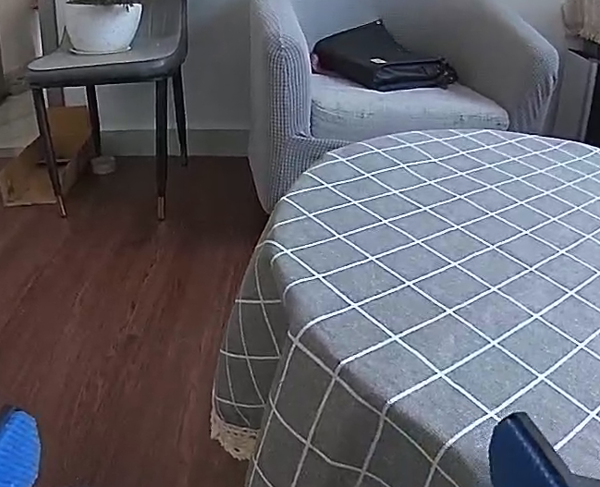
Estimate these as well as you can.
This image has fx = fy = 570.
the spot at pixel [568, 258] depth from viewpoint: 35.5 cm
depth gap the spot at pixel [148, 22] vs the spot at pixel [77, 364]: 55.5 cm
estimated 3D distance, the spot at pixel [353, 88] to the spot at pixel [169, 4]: 63.3 cm
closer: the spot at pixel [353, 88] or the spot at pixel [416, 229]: the spot at pixel [416, 229]
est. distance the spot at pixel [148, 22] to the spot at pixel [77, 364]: 104.3 cm
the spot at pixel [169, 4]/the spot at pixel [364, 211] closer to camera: the spot at pixel [364, 211]
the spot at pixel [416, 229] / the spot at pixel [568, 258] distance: 10.8 cm
